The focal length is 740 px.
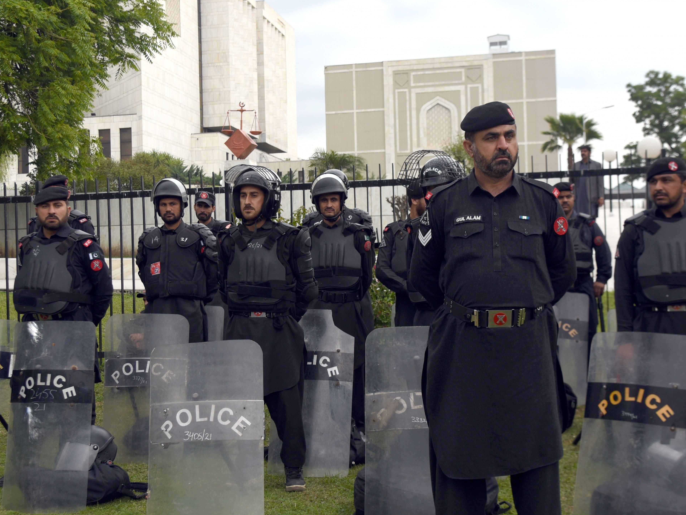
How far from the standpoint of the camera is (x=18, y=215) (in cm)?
1335

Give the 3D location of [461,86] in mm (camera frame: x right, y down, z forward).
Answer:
(12158, -17554, 76676)

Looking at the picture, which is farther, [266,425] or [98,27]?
[98,27]

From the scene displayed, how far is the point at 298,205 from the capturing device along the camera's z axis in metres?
18.6

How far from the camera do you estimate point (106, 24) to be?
13835 millimetres

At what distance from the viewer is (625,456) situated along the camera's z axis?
157 inches

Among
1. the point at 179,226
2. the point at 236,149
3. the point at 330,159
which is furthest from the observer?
the point at 330,159

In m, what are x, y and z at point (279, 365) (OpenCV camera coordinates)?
(-0.44, 0.74, 5.04)

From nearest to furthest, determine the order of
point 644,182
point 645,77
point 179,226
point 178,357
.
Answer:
point 178,357
point 179,226
point 644,182
point 645,77

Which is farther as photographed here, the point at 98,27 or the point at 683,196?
the point at 98,27

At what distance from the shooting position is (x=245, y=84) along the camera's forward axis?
79.4m

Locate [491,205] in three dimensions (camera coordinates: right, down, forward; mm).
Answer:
(610, -213, 3079)

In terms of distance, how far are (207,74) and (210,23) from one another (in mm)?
5216

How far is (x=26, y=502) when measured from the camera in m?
4.59

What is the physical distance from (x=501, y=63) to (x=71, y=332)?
252ft

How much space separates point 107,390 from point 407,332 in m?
2.57

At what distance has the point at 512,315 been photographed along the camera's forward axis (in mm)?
2979

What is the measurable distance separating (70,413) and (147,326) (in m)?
1.00

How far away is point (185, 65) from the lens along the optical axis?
7076cm

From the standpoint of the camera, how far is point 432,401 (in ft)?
10.3

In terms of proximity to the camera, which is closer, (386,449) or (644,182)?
(386,449)

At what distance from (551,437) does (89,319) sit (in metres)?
3.80

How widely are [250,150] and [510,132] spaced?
1655 cm
